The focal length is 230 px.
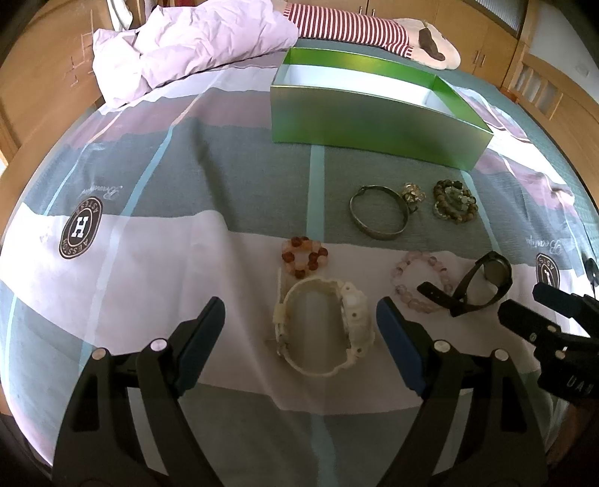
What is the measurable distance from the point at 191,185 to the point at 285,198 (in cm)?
9.4

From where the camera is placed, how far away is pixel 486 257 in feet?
0.522

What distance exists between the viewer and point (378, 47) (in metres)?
0.663

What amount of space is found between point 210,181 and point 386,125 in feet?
0.627

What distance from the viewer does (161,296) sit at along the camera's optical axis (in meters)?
0.149

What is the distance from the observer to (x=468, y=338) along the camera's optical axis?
140mm

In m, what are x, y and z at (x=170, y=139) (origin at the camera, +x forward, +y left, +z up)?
(0.246, 0.168, 0.127)

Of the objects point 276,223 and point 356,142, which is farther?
point 356,142

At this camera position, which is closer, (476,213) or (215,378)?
(215,378)

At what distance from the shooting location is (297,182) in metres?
0.215

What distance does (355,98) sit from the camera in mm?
189

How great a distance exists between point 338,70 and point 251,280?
0.367 metres

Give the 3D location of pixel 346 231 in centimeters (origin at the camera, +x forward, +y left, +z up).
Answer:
(18.9, -3.9, 0.5)

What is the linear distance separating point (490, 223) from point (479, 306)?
12.4 centimetres

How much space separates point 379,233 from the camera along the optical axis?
18.4 cm

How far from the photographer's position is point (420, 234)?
0.191 metres

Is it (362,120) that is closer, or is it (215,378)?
(215,378)

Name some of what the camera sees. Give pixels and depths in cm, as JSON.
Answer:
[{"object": "bed", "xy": [157, 262], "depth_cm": 16.3}, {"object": "green box", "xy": [374, 124], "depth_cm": 21.2}, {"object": "small gold charm", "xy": [412, 193], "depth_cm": 20.1}, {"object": "black watch", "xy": [483, 285], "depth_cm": 16.5}]
